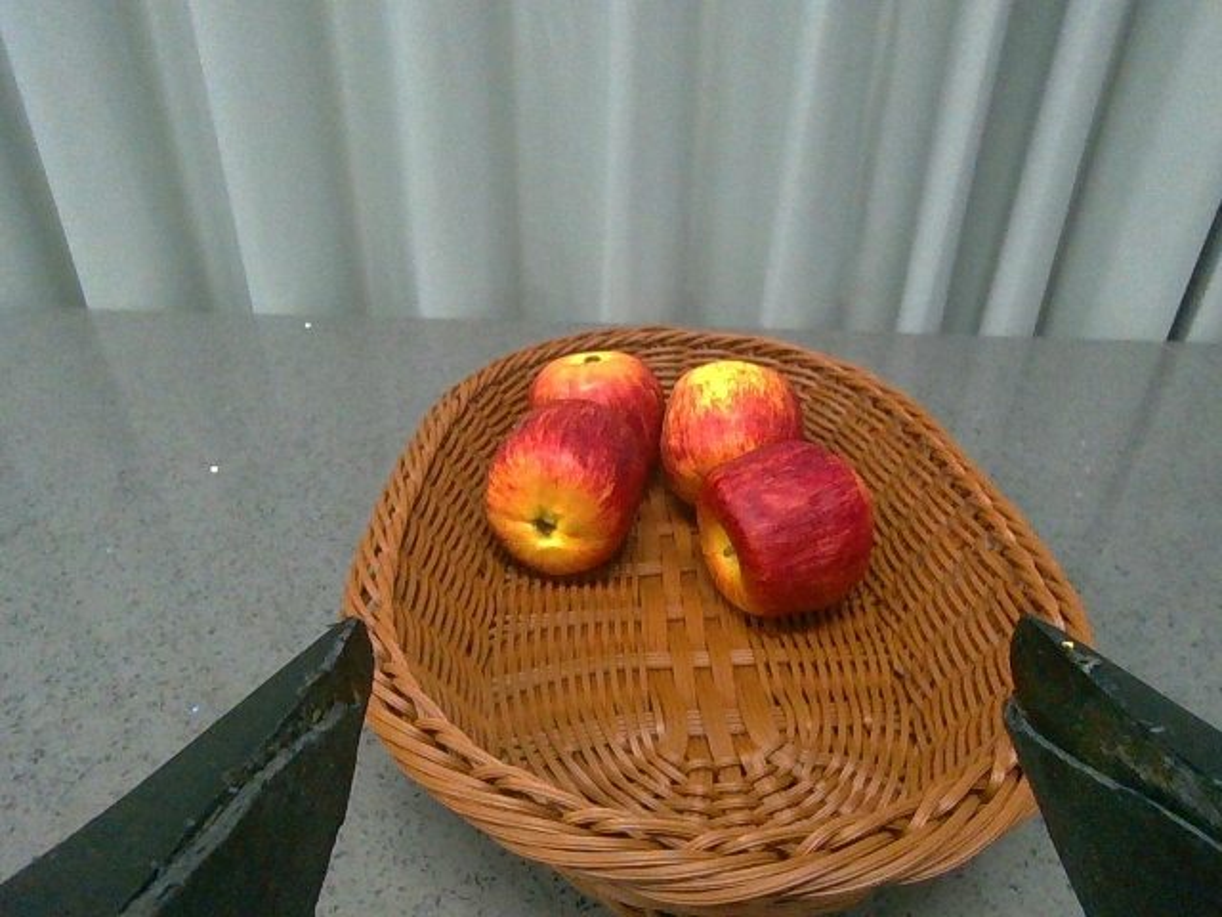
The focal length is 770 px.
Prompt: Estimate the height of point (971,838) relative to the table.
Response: 0.070 m

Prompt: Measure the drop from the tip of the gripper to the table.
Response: 0.154 m

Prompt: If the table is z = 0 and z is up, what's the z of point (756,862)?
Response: 0.068 m

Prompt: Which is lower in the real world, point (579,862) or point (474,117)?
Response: Point (579,862)

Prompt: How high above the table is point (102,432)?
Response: 0.000 m

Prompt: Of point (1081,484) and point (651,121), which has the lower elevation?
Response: Point (1081,484)

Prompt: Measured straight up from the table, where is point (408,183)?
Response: 0.112 m

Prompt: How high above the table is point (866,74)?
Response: 0.201 m

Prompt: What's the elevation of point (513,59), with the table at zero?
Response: 0.203 m

